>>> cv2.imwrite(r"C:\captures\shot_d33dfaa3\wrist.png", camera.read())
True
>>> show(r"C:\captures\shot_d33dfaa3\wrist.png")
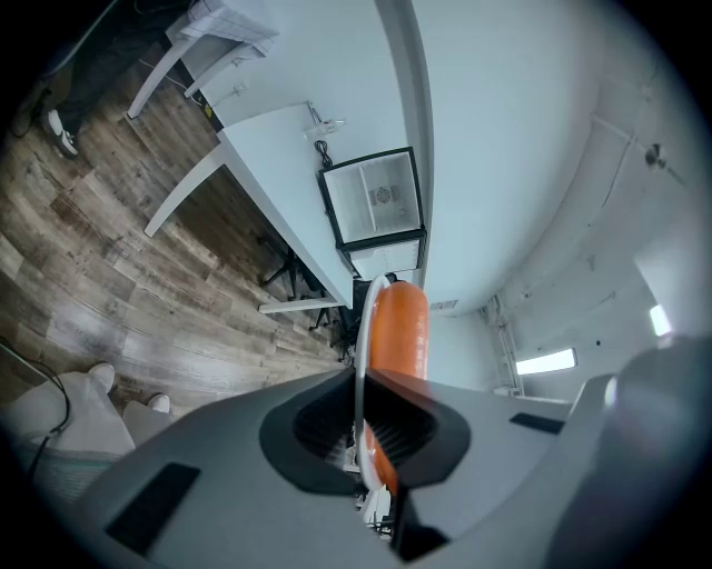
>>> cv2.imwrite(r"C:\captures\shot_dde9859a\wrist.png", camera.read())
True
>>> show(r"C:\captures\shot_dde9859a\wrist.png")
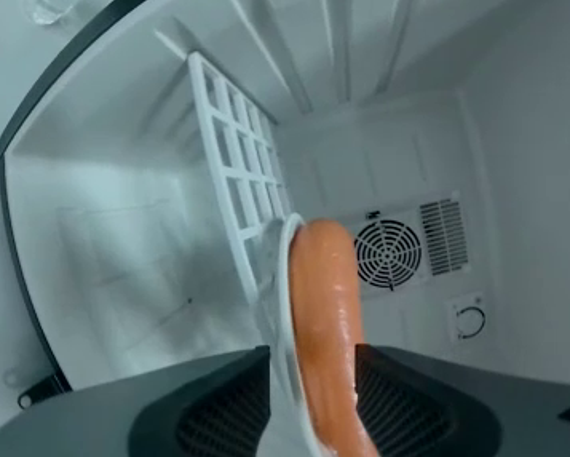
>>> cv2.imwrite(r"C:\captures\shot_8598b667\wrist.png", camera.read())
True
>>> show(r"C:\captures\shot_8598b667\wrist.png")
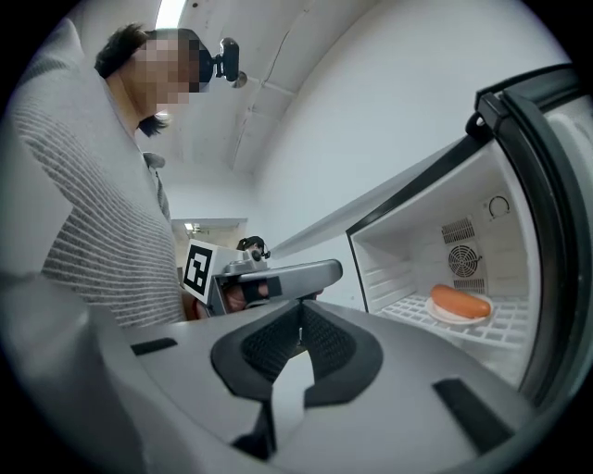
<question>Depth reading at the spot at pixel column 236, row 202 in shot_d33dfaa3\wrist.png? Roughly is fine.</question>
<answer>I'd say 1017 mm.</answer>
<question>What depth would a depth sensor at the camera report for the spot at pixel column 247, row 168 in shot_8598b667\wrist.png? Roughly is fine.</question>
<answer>Its depth is about 2499 mm.</answer>
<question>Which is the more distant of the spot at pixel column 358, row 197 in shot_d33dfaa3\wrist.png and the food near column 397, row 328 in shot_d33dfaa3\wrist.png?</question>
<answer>The spot at pixel column 358, row 197 in shot_d33dfaa3\wrist.png is the farther one.</answer>
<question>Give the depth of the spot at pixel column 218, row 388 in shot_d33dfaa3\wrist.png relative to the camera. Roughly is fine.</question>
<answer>It's about 726 mm away.</answer>
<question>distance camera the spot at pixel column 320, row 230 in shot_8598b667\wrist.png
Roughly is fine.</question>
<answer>Roughly 1348 mm.</answer>
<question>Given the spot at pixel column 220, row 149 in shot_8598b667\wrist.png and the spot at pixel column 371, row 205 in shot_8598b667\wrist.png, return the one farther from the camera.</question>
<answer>The spot at pixel column 220, row 149 in shot_8598b667\wrist.png, it's more distant.</answer>
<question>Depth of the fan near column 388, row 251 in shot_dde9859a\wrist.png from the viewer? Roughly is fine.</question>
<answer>Looks like 260 mm.</answer>
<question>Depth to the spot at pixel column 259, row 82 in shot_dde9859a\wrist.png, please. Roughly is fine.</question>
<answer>Roughly 164 mm.</answer>
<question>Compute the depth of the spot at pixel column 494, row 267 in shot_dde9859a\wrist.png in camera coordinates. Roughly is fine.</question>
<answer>Maybe 227 mm.</answer>
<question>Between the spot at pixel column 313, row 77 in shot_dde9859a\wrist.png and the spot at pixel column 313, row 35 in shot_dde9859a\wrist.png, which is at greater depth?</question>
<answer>The spot at pixel column 313, row 77 in shot_dde9859a\wrist.png is the farther one.</answer>
